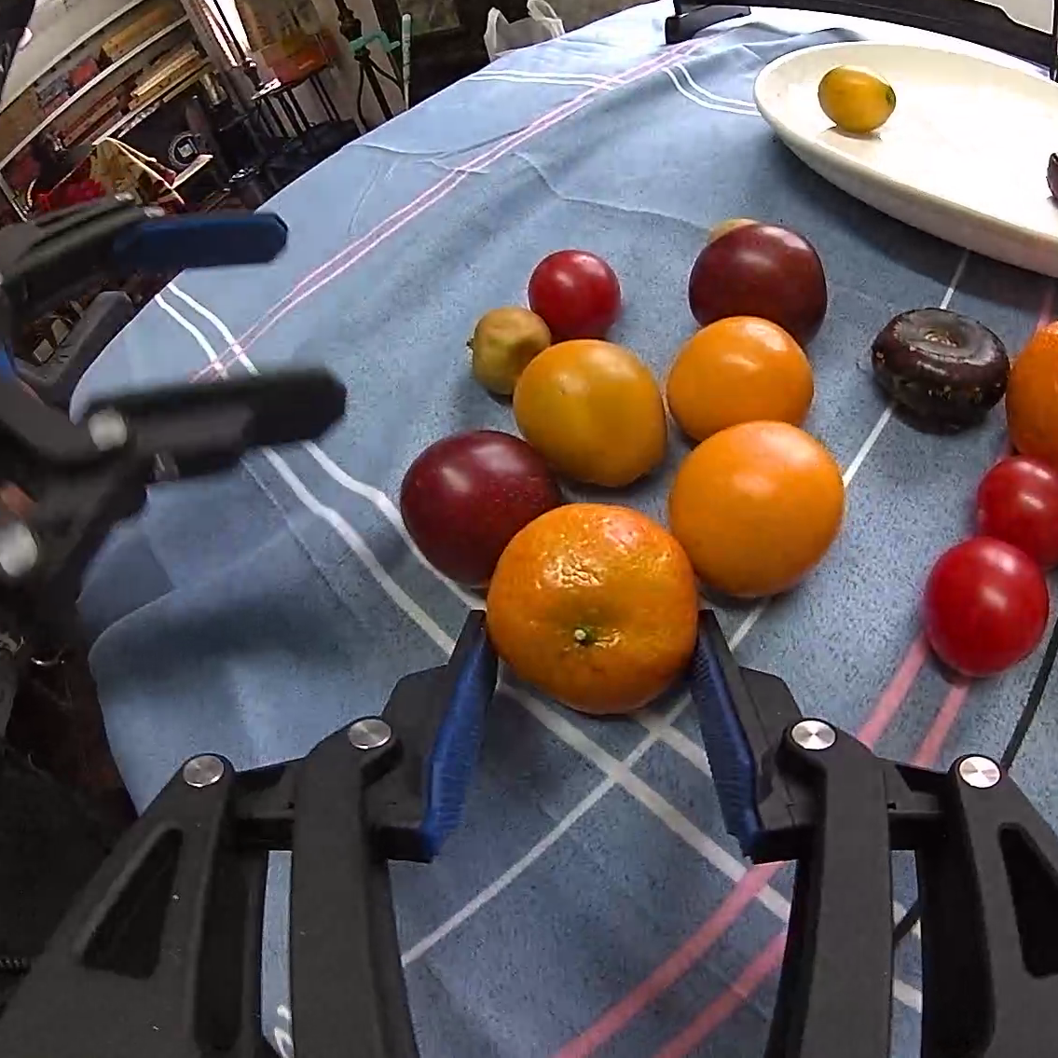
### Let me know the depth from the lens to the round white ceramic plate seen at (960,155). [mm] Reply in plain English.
The distance from the camera to the round white ceramic plate seen at (960,155) is 214 millimetres.

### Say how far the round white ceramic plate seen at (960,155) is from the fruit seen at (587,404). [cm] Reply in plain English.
In the real scene, the round white ceramic plate seen at (960,155) and the fruit seen at (587,404) are separated by 25.3 centimetres, point to point.

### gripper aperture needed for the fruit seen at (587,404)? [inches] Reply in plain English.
A grasp on the fruit seen at (587,404) requires a jaw opening of about 1.6 inches.

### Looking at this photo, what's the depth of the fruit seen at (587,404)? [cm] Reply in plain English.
The z-distance from the camera to the fruit seen at (587,404) is 13.8 centimetres.

